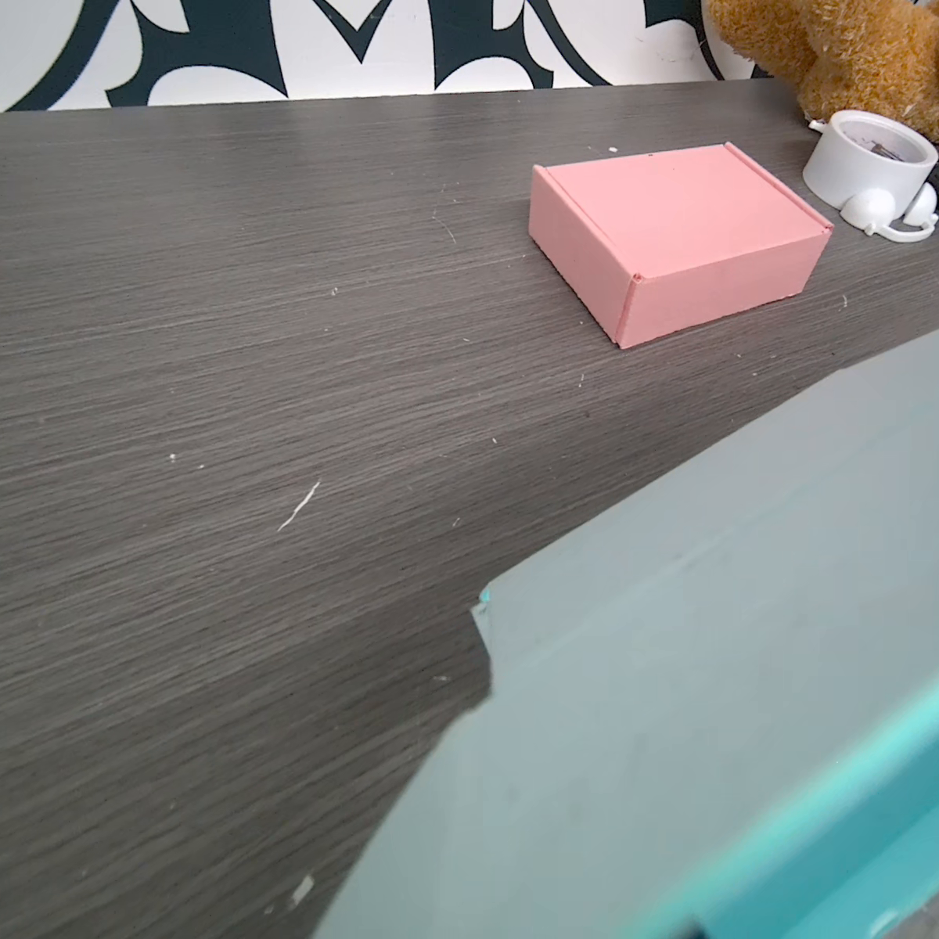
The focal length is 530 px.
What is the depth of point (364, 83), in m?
0.437
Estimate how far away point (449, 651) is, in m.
0.184
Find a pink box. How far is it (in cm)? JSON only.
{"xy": [676, 236], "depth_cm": 28.4}
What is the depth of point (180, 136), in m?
0.360
